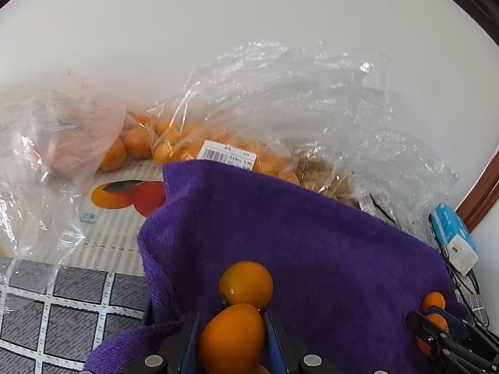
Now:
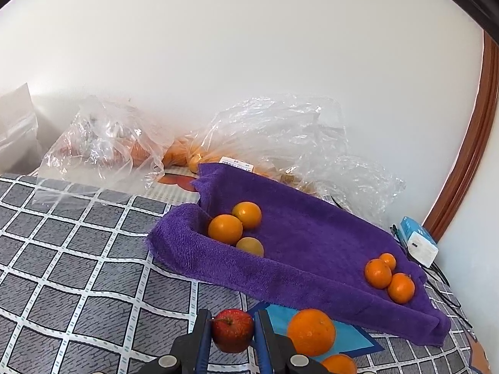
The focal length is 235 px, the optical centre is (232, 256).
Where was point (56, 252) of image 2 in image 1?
out of view
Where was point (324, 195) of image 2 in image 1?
[363, 197]
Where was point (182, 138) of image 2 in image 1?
[143, 115]
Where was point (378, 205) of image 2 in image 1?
[421, 198]
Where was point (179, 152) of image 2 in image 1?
[138, 141]
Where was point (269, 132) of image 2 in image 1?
[279, 96]
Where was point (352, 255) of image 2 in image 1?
[396, 303]
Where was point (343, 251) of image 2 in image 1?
[386, 299]
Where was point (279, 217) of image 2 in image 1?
[300, 251]
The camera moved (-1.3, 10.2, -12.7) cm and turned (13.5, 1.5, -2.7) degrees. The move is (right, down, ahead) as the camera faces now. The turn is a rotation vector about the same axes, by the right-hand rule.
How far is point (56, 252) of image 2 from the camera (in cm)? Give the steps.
Same point in image 1: out of view, so can't triangulate
Depth by eye ≈ 16.3 cm
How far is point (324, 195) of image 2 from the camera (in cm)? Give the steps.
Same point in image 1: (363, 197)
Lens distortion: too large to triangulate
Depth by eye ≈ 38.0 cm
